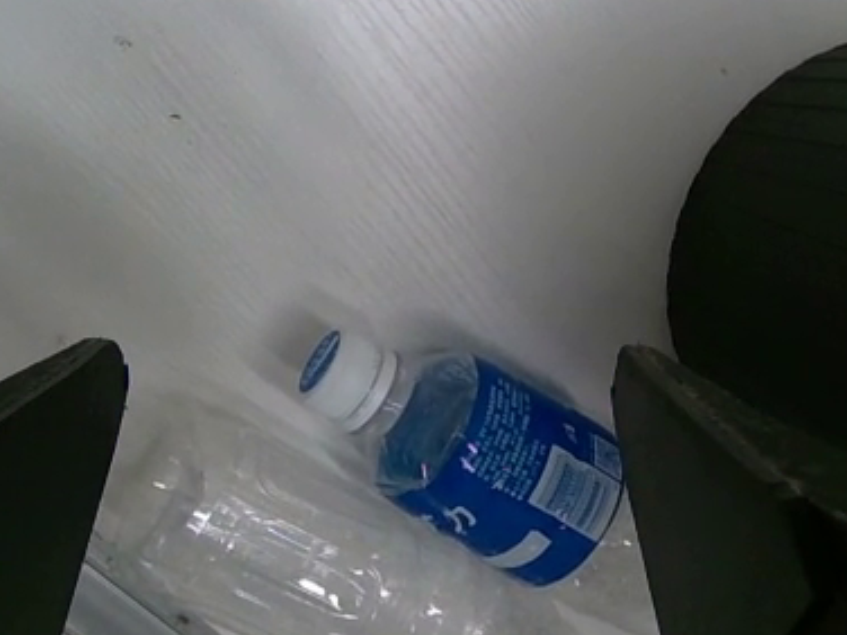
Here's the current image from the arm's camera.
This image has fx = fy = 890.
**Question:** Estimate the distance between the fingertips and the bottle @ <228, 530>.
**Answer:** about 0.164 meters

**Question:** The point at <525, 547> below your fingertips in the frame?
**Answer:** yes

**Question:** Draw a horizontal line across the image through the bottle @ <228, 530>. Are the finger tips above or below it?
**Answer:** above

